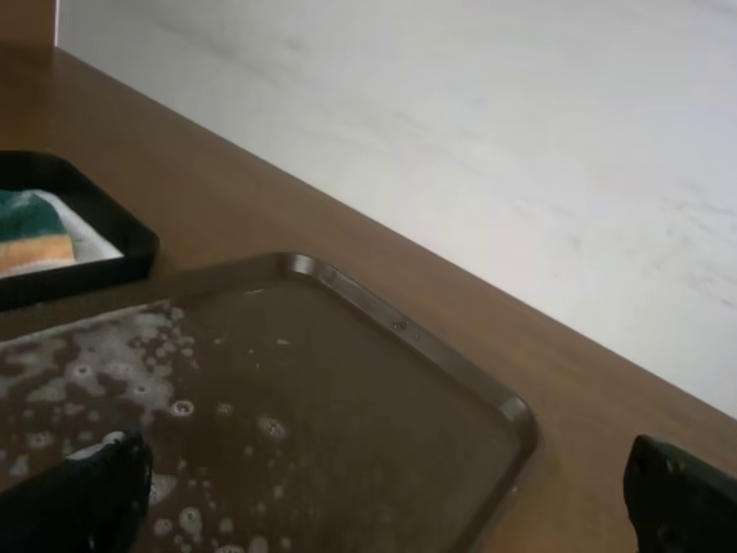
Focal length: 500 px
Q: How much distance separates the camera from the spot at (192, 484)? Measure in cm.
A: The z-distance from the camera to the spot at (192, 484) is 27.3 cm.
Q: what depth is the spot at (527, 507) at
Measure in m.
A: The camera sees the spot at (527, 507) at a depth of 0.335 m.
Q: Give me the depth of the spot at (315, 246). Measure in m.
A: From the lens, the spot at (315, 246) is about 0.575 m away.
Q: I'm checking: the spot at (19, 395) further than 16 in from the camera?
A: no
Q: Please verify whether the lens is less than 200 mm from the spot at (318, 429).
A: no
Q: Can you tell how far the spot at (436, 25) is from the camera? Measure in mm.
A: Along the camera's viewing axis, the spot at (436, 25) is 598 mm out.
